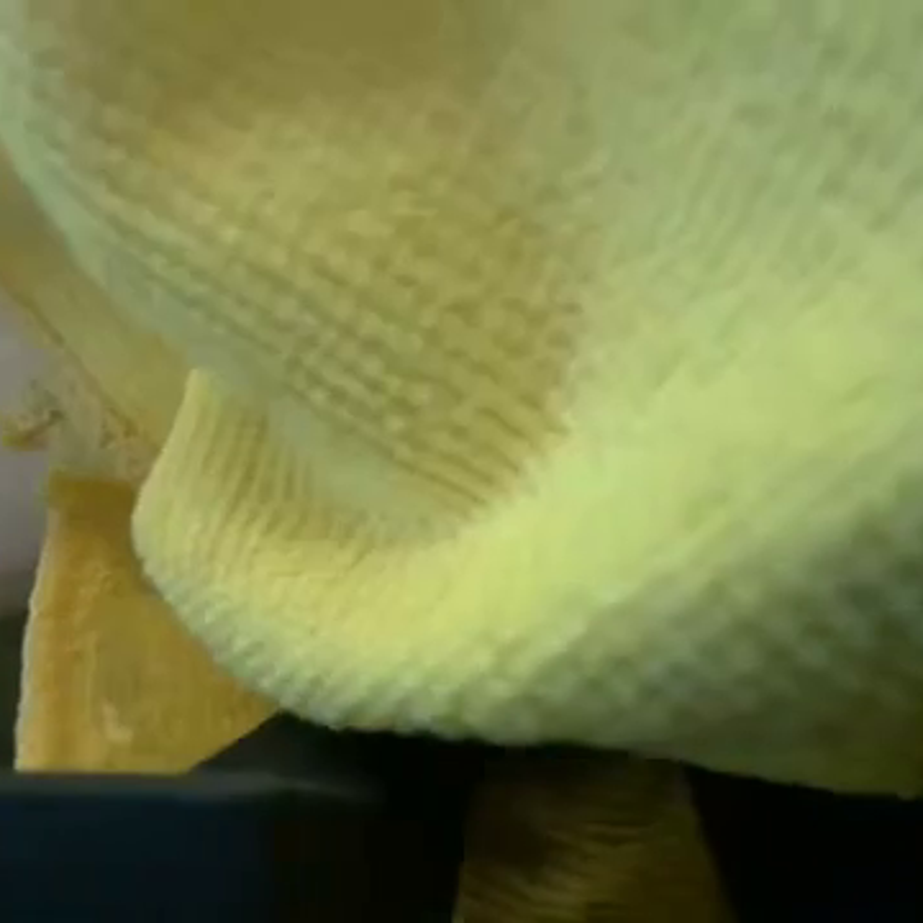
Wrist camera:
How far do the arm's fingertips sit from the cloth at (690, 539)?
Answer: 2.2 inches
